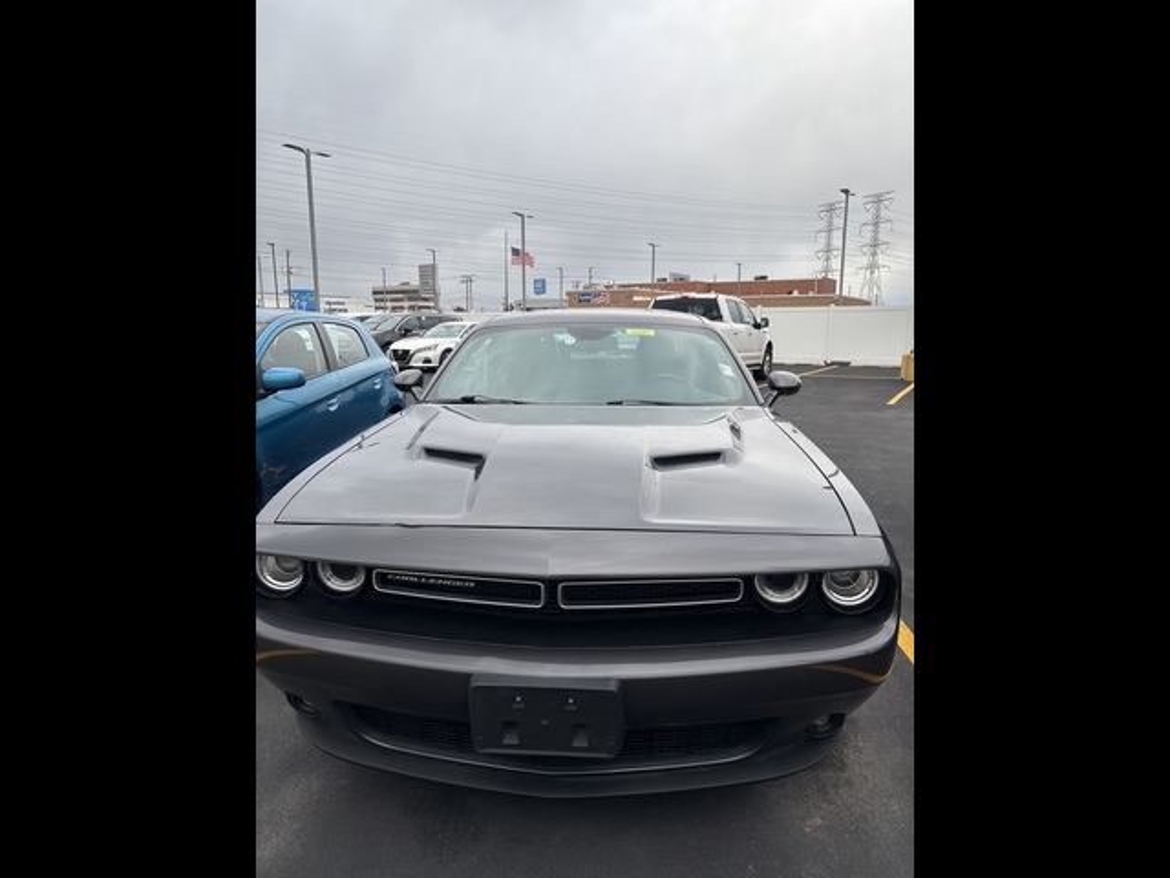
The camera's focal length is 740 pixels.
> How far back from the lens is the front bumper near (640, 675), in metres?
2.06 m, roughly.
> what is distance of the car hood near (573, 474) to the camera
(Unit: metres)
2.49 m from the camera.
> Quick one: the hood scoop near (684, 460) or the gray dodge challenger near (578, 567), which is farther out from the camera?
It would be the hood scoop.
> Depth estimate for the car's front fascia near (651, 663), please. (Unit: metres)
I'd estimate 2.09 m.
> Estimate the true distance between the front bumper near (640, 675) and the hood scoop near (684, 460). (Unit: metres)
They're about 0.88 m apart.
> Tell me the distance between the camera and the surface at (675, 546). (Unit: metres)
Somewhere near 2.15 m.
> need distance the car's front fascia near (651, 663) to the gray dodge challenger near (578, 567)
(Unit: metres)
Just about 0.34 m.
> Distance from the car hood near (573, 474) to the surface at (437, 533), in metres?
It comes to 0.51 m.
